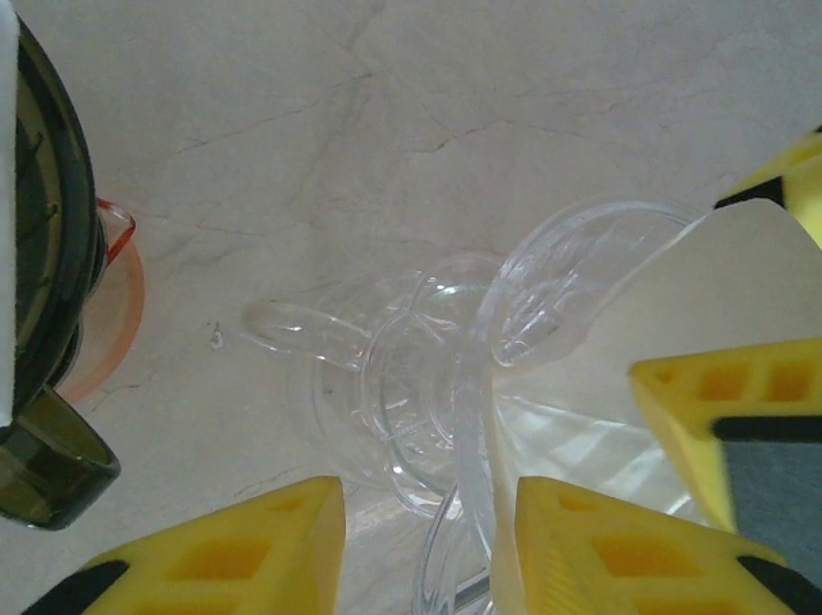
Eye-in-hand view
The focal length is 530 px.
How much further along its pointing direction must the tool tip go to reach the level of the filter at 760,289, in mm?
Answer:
45 millimetres
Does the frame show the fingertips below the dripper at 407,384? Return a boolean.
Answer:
True
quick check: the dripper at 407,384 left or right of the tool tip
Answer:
Left
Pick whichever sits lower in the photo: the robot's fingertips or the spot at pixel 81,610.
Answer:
The spot at pixel 81,610
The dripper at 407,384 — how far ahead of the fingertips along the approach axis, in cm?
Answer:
16.8 centimetres
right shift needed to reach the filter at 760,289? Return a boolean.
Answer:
True
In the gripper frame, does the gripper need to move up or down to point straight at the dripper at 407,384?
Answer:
Down
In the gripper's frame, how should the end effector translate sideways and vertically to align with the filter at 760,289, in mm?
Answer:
Right: 78 millimetres and up: 21 millimetres
